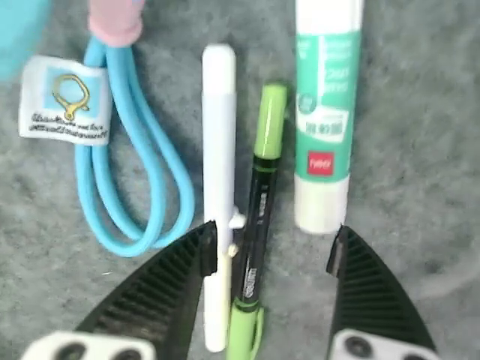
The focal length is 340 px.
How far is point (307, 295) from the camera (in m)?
0.162
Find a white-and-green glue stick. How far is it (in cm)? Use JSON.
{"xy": [324, 112], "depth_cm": 11.0}
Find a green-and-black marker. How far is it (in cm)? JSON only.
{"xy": [256, 225], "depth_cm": 13.6}
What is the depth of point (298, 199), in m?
0.130
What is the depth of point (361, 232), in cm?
14.7
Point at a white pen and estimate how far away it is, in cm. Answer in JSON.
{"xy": [219, 187], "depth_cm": 13.0}
